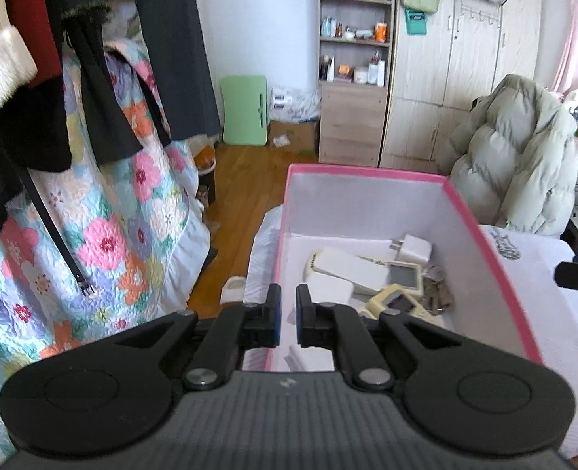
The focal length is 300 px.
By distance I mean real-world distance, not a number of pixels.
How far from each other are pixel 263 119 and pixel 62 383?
94.24 inches

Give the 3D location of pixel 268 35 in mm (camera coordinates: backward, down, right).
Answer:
(-1813, -1460, -146)

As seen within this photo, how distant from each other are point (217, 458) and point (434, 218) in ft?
1.27

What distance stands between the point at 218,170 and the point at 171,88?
4.271 ft

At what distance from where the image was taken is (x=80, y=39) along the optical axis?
1.675 feet

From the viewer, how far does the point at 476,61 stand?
1.41m

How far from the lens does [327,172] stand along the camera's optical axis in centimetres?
34.3

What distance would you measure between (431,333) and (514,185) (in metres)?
0.98

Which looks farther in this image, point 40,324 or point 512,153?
point 512,153

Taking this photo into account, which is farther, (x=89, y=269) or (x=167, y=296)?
(x=167, y=296)

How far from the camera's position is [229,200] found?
1.76 meters

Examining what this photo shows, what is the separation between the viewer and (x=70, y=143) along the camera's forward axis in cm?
48.1

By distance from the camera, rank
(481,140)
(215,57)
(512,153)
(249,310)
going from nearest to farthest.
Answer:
(249,310), (512,153), (481,140), (215,57)

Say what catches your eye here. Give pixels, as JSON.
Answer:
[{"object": "cream remote", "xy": [395, 304]}]

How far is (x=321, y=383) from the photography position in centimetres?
5.9

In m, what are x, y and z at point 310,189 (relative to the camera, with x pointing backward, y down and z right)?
(-0.359, -0.056, 0.027)

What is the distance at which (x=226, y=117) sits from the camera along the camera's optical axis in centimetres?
229.6

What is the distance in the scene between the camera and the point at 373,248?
1.293ft
